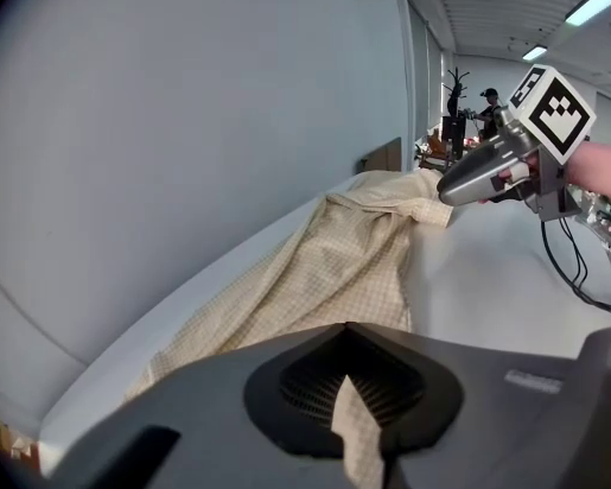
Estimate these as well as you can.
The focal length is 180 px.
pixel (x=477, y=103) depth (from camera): 1.935 meters
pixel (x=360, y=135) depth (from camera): 0.671 meters
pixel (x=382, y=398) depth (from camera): 0.074 meters
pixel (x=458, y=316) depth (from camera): 0.128 meters
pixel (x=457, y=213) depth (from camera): 0.235 meters
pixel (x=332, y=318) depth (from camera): 0.171 meters
